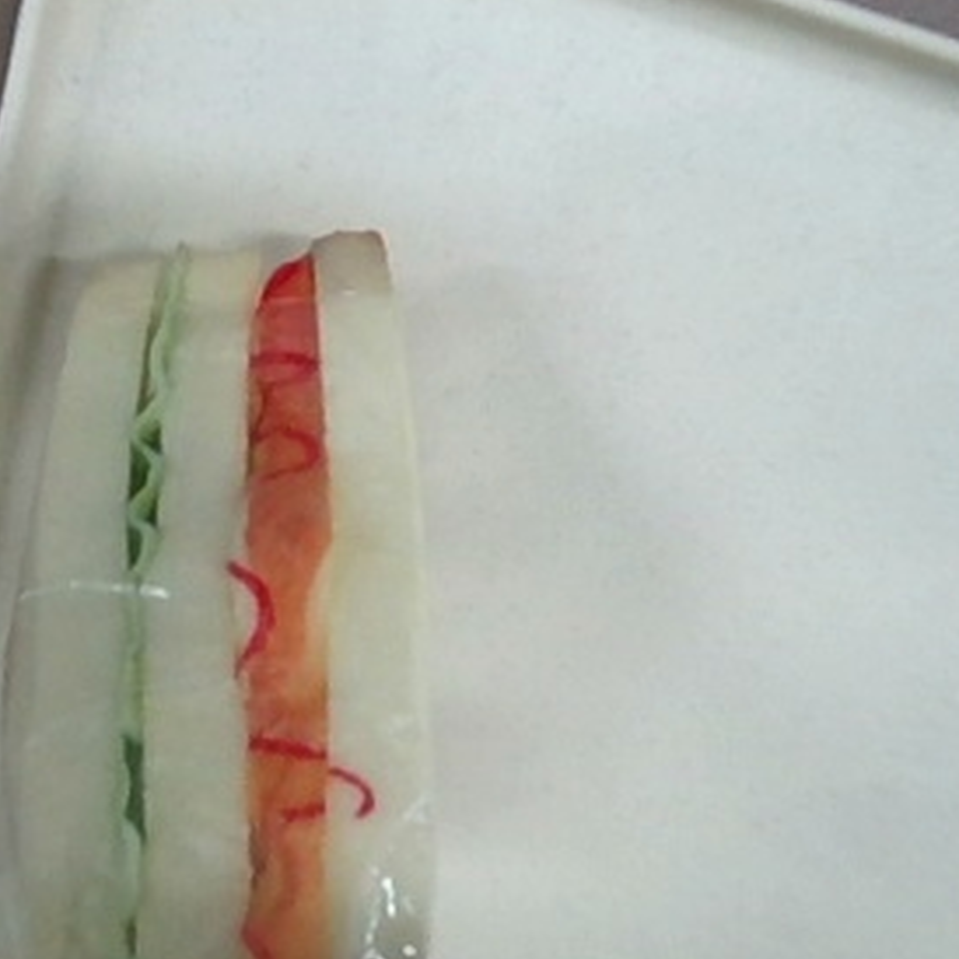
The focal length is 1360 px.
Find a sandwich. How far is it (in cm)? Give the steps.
Pixel: (222, 694)
Edges: (5, 780), (428, 780)
Size in pixels = 428 - 5 = 423 px
True size ≈ 4.7 cm
Distance = focal length × true size / size in pixels = 1360 × 4.7 / 423 = 15.1 cm
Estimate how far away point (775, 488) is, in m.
0.25
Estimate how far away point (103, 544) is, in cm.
16.3
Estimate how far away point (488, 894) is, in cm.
26.7
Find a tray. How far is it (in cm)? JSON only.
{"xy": [950, 526], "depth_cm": 25.1}
